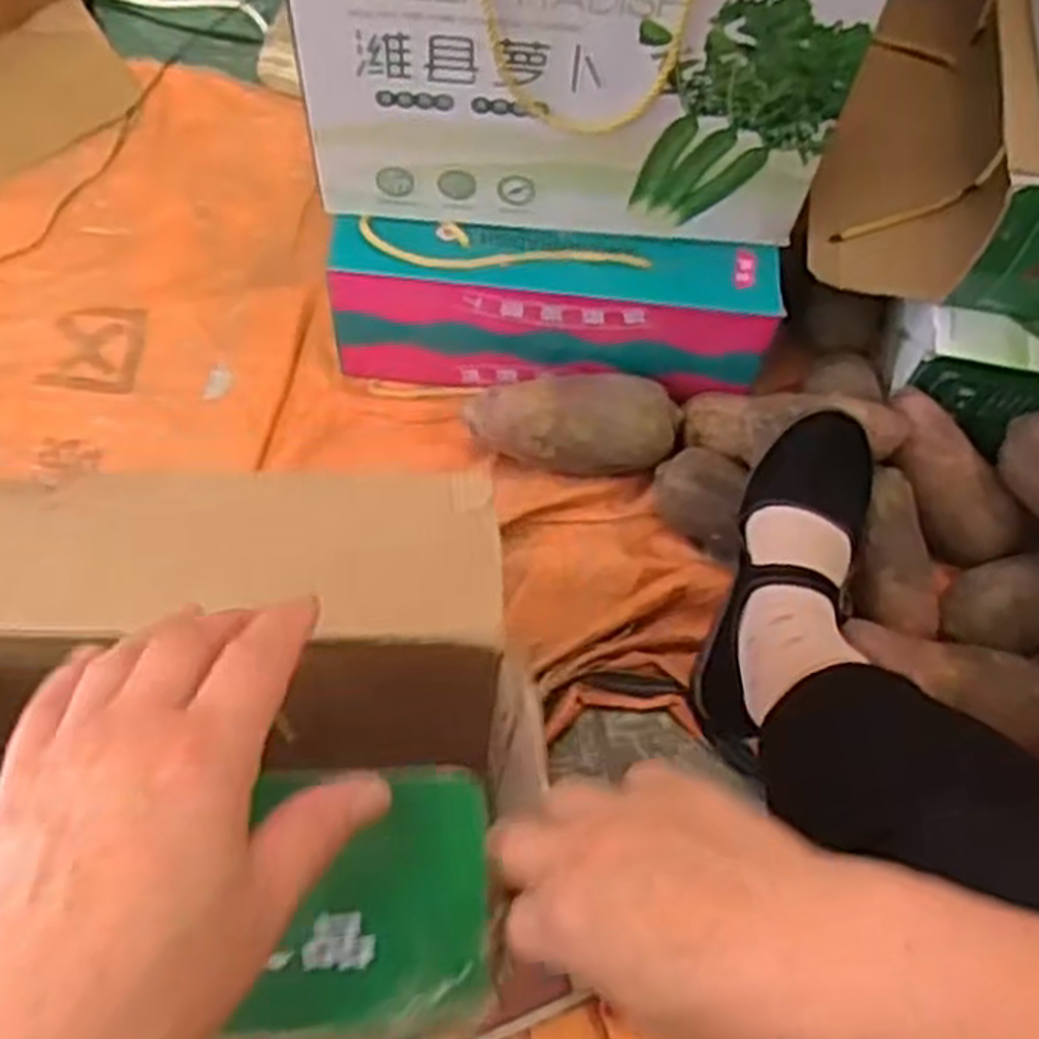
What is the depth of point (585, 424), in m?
0.80
